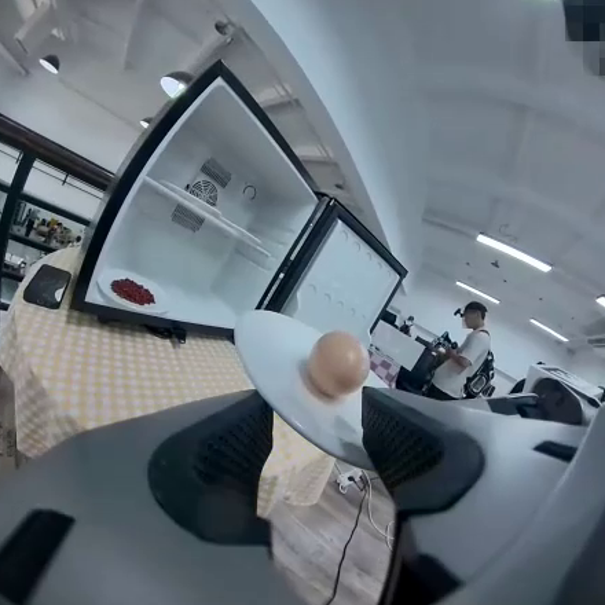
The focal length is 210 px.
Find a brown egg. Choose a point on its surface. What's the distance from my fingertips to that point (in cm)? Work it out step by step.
Where the fingertips would meet: pixel (328, 380), depth ~ 11.0 cm
Brown egg: pixel (337, 365), depth ~ 11.1 cm
Ahead = object depth - fingertip depth = 11.1 - 11.0 = 0.1 cm
Right of the fingertips ~ 0.5 cm
Down from the fingertips ~ -0.9 cm
Distance = sqrt(ahead**2 + right**2 + down**2) = sqrt(0.1**2 + 0.5**2 + (-0.9)**2) = 1.0 cm
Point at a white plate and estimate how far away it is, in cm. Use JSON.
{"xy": [157, 292], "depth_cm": 38.5}
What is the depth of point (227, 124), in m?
0.346
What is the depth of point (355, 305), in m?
0.673
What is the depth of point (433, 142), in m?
2.397
